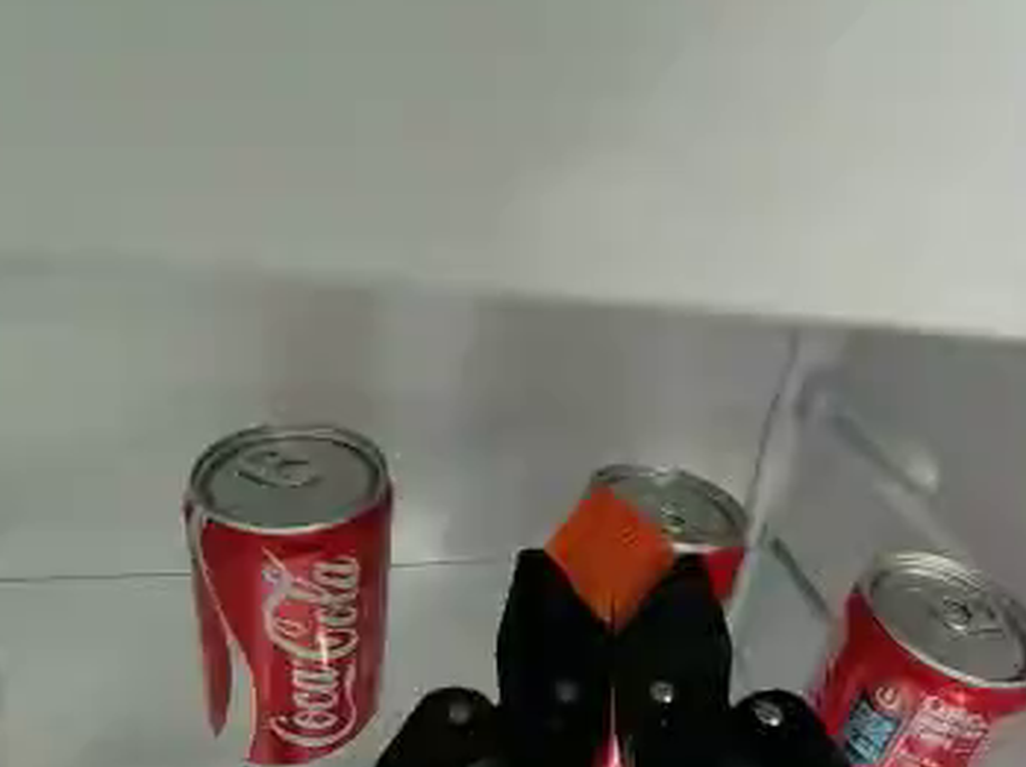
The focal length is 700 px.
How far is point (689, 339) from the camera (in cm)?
32.9
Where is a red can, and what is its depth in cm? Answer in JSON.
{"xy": [286, 501], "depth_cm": 19.8}
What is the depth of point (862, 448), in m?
0.33
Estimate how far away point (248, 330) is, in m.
0.27
